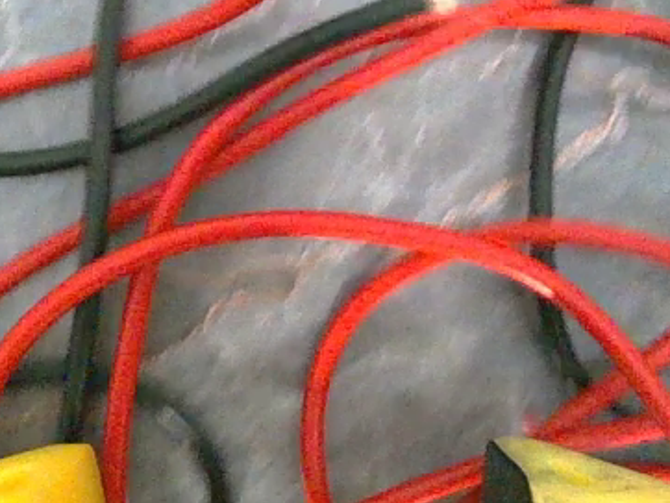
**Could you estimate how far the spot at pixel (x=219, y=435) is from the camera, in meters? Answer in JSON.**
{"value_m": 0.100}

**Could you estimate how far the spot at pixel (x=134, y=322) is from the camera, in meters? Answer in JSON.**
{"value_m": 0.094}

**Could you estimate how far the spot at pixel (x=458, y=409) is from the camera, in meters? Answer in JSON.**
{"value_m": 0.106}

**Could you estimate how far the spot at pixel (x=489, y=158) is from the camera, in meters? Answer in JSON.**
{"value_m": 0.104}

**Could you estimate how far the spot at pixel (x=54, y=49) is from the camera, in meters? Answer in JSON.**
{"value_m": 0.092}

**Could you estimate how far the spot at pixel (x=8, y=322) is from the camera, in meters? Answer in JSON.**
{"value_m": 0.093}

